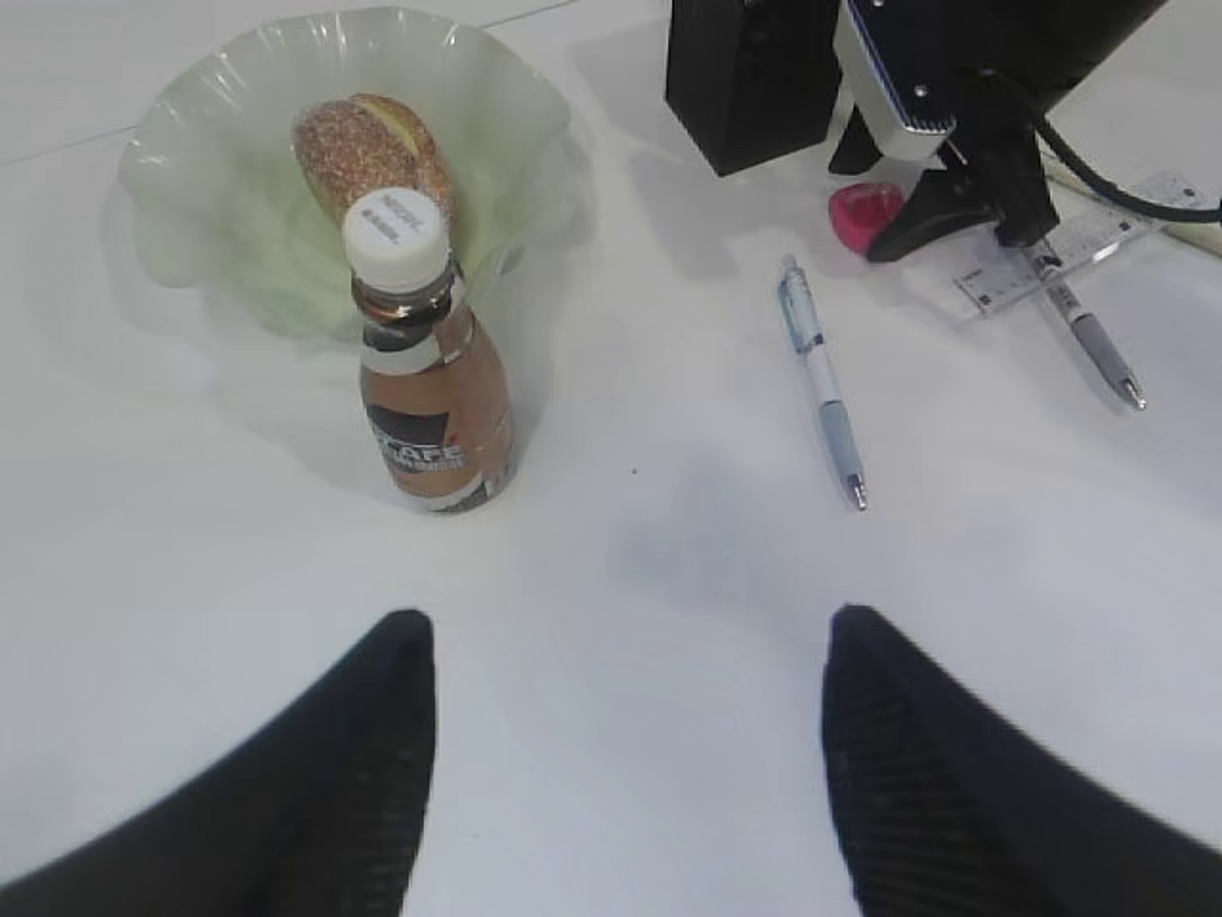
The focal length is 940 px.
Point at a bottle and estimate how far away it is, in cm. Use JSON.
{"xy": [434, 392], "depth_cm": 34.6}
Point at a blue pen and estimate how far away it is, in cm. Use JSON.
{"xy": [795, 300], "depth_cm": 48.1}
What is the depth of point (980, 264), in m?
0.508
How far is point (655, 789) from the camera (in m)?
0.370
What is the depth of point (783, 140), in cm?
53.5
